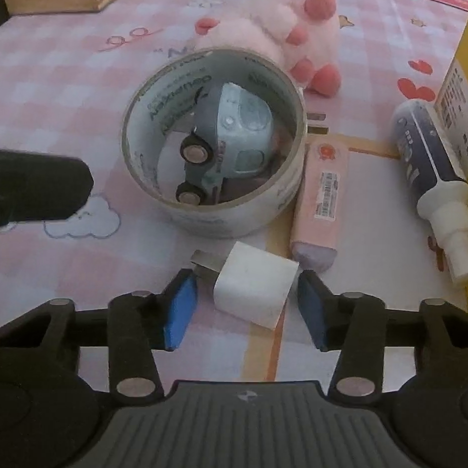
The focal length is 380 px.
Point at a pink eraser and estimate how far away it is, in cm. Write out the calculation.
Pixel: (320, 203)
Endpoints: (297, 200), (342, 207)
Apparent span = sqrt((342 - 297)**2 + (207 - 200)**2) = 46 px
Real span ~ 2.3 cm
Depth = focal length * real span / apparent span = 380 * 2.3 / 46 = 19.0 cm
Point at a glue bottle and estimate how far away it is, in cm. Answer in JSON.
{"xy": [436, 178], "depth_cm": 17.8}
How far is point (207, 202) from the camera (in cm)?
17.5
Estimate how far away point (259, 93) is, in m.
0.169
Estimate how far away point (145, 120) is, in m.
0.174
